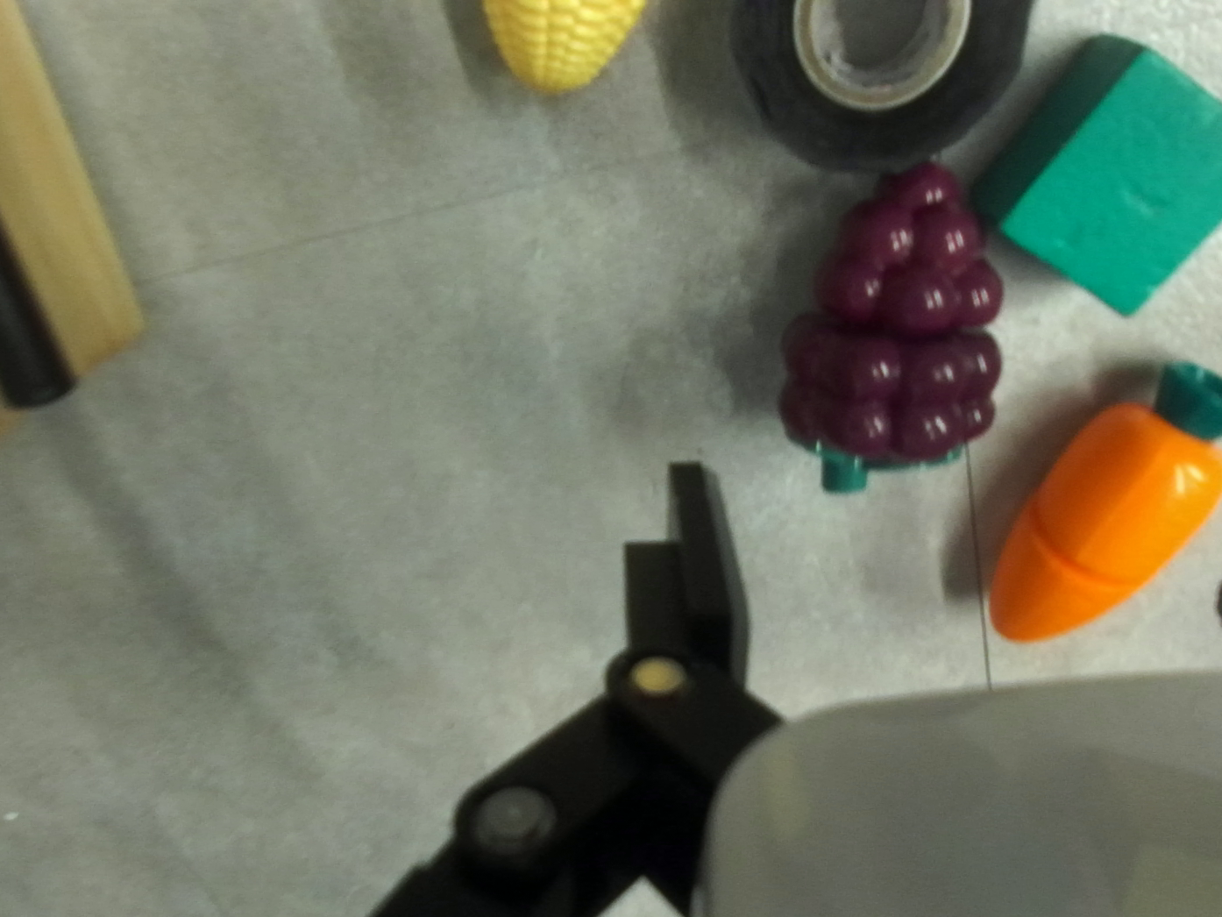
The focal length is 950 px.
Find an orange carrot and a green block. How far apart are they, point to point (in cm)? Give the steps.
Orange carrot: at (1109, 524), depth ≈ 21.7 cm
Green block: at (1128, 174), depth ≈ 18.2 cm
Difference across the image ≈ 7.0 cm
Depth difference = 21.7 − 18.2 = 3.5 cm
Distance = √(difference across the image² + depth difference²) = √(7.0² + 3.5²) = 7.8 cm
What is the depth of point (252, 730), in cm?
32.9
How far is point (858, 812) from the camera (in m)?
0.073
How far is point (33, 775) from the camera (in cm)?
35.3
